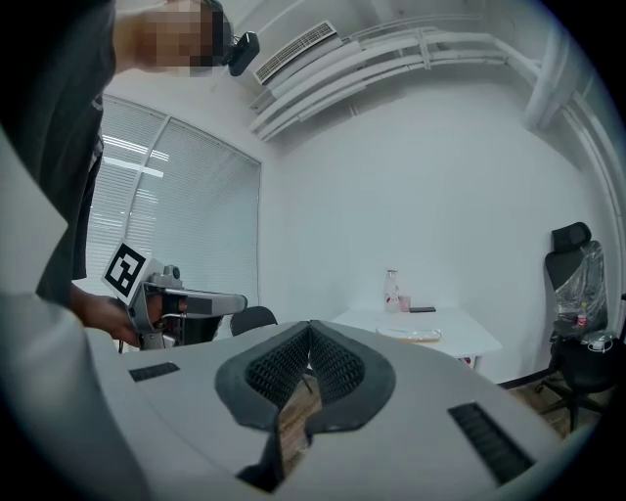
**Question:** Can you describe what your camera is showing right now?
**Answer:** A fisheye view of a white-walled room shows dark gripper fingers in front, a person on the left holding a device with a black-and-white marker, and a white table and an office chair further back.

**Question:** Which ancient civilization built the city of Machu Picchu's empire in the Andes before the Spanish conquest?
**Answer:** The Inca built that empire in the Andes.

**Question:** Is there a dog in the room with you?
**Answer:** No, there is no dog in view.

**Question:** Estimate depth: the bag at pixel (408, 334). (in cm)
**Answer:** Measured from the camera, the bag at pixel (408, 334) is 51 centimetres away.

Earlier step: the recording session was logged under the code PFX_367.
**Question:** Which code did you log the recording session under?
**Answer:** PFX_367

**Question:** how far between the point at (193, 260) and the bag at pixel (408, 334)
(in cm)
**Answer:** In the real scene, the point at (193, 260) and the bag at pixel (408, 334) are separated by 143 centimetres, point to point.

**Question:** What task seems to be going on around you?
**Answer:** Someone handling or demonstrating gripper devices

